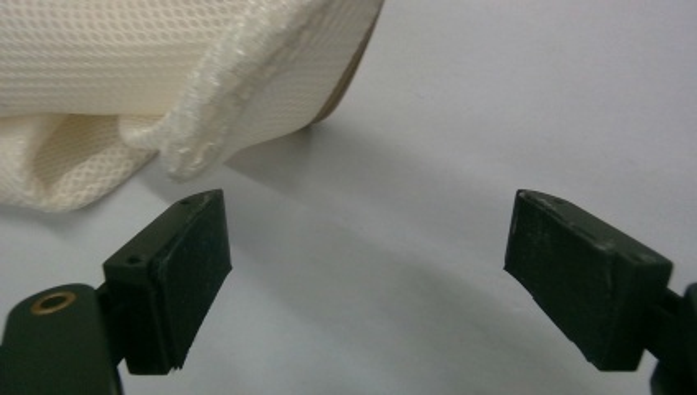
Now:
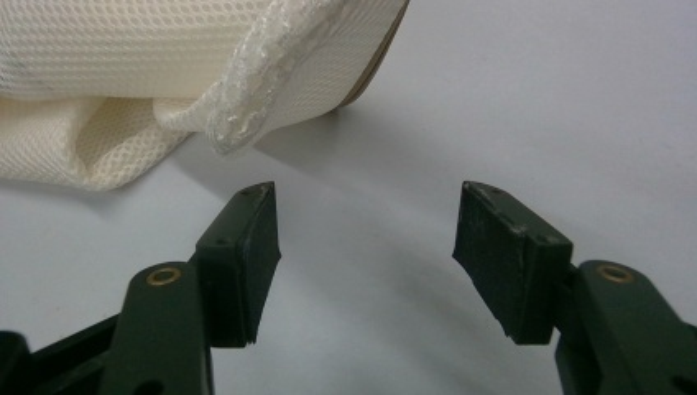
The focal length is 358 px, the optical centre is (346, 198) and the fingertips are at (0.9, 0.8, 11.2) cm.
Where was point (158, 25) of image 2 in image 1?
[121, 41]
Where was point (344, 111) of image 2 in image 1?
[317, 127]
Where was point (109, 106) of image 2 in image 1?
[72, 122]
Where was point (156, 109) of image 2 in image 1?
[121, 126]
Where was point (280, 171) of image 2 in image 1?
[250, 189]
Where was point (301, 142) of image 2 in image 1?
[274, 158]
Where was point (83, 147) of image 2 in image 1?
[42, 165]
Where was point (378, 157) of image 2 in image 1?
[353, 173]
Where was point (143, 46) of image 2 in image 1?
[105, 63]
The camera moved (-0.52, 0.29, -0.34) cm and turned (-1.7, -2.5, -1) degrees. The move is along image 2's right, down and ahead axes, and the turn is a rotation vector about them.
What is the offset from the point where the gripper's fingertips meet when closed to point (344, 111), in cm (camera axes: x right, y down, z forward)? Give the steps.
Match in image 1: (317, 127)
Lens distortion: small
Corrected for the turn = (317, 127) rotated by (1.7, 2.5, 1) degrees = (334, 116)
Parallax in x = 334 - 344 = -10 px
Pixels from centre = 334 - 346 = -12 px
Depth = (focal length * move right - pixels from centre * move ahead) / parallax = (358 * (-0.52) - (-12) * (-0.34)) / (-10) = (-186.16 - 4.08) / (-10) = -190.24 / (-10) = 19.0 cm
Right of the camera = (x - centre x) * depth / focal length = (344 - 346) * 19.0 / 358 = -0.1 cm
Down from the camera = (y - centre y) * depth / focal length = (111 - 198) * 19.0 / 358 = -4.6 cm
Offset = (right, down, depth) - fingertips = (-0.1, -4.6, 19.0) - (0.9, 0.8, 11.2) = (-1.0, -5.4, 7.8) cm
Is that point where the fingertips would close? no
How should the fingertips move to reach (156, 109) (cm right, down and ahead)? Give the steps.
Match in image 1: (121, 126)
Lens distortion: small
Corrected for the turn = (121, 126) rotated by (1.7, 2.5, 1) degrees = (142, 113)
Parallax in x = 142 - 156 = -14 px
Pixels from centre = 142 - 346 = -204 px
Depth = (focal length * move right - pixels from centre * move ahead) / parallax = (358 * (-0.52) - (-204) * (-0.34)) / (-14) = (-186.16 - 69.36) / (-14) = -255.52 / (-14) = 18.3 cm
Right of the camera ~ -9.9 cm
Down from the camera ~ -4.6 cm
Offset = (right, down, depth) - fingertips = (-9.9, -4.6, 18.3) - (0.9, 0.8, 11.2) = (-10.8, -5.4, 7.1) cm
Is that point where the fingertips would close? no
